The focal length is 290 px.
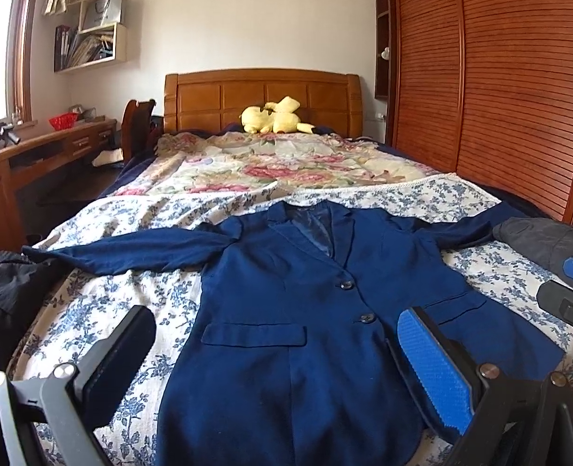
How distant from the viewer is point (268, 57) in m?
1.834

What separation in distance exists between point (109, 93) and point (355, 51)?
1.947m

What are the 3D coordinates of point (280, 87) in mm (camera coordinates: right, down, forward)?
(-38, -1040, 1878)

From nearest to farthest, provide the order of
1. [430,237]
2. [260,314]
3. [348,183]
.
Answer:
[260,314] → [430,237] → [348,183]

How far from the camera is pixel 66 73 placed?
1.470 m

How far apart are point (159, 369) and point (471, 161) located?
135.0 cm

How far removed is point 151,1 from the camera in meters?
1.456

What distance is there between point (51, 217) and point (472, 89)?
82.44 inches

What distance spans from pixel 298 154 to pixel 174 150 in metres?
0.704

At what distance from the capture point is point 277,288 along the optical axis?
0.443 metres

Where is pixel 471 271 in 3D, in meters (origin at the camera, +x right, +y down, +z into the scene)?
(0.394, 0.083, 0.519)

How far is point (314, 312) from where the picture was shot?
396 millimetres

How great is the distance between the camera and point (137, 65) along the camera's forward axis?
1676mm

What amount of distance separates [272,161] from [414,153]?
34.32 inches

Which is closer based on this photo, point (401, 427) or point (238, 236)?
point (401, 427)

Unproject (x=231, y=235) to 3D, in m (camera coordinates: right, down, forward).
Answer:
(-0.118, 0.005, 0.609)

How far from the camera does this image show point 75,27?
4.109 ft

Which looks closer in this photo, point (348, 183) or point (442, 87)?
point (348, 183)

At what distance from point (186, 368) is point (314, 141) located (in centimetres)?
161.1

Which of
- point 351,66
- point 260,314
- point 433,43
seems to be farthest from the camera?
point 351,66

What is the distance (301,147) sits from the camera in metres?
1.619

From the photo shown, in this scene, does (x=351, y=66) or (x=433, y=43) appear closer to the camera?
(x=433, y=43)

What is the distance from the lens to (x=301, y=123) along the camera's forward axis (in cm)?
178.6
